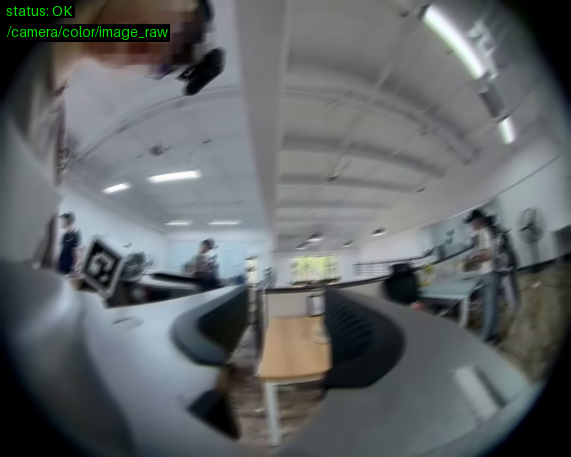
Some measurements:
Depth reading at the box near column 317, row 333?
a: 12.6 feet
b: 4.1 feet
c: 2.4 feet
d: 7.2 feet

c

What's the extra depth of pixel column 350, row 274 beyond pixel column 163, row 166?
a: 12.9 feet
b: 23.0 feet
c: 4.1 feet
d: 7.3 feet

a

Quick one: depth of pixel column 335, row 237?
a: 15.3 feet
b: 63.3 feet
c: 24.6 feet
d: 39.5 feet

c

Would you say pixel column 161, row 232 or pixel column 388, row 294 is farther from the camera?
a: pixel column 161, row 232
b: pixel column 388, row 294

a

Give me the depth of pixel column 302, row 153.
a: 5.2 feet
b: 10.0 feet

b

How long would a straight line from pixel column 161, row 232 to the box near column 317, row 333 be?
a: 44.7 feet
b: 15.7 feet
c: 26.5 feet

c

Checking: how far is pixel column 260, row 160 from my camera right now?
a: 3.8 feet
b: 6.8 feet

a

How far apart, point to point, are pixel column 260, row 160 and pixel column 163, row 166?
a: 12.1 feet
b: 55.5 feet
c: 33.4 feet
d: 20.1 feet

a

